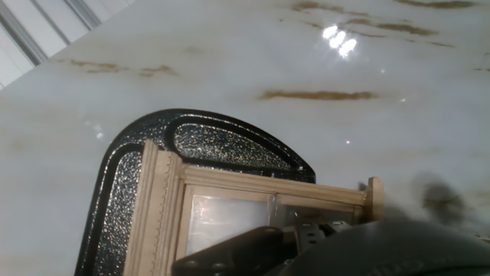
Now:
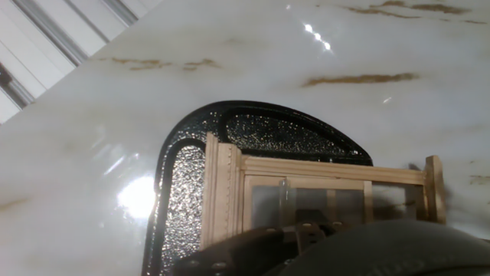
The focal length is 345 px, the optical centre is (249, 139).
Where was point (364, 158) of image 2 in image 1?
[308, 174]
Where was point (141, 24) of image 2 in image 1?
[103, 28]
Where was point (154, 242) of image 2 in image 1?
[89, 246]
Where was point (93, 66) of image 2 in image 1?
[51, 67]
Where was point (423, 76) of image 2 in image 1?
[382, 96]
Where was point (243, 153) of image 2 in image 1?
[183, 162]
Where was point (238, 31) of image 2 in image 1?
[198, 40]
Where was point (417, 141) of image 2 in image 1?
[370, 161]
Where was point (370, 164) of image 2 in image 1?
[313, 181]
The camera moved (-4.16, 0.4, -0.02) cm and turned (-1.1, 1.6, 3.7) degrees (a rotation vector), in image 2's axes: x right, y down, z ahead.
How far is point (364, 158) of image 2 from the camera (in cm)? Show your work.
Match in image 1: (308, 174)
Lens distortion: small
Without the rotation = (308, 174) rotated by (1.1, -1.6, -3.7) degrees = (300, 164)
Shift in x = 300 − 364 = -64 px
Pixels from centre = 300 − 249 = 51 px
Depth = (focal length × move right − pixels from centre × move ahead) / shift = (345 × (-4.16) − 51 × (-0.02)) / (-64) = (-1435.2 − (-1.02)) / (-64) = -1434.18 / (-64) = 22.4 cm
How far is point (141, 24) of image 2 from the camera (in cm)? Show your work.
Match in image 1: (103, 28)
Lens distortion: small
Without the rotation = (103, 28) rotated by (1.1, -1.6, -3.7) degrees = (83, 29)
Shift in x = 83 − 141 = -58 px
Pixels from centre = 83 − 249 = -166 px
Depth = (focal length × move right − pixels from centre × move ahead) / shift = (345 × (-4.16) − (-166) × (-0.02)) / (-58) = (-1435.2 − 3.32) / (-58) = -1438.52 / (-58) = 24.8 cm
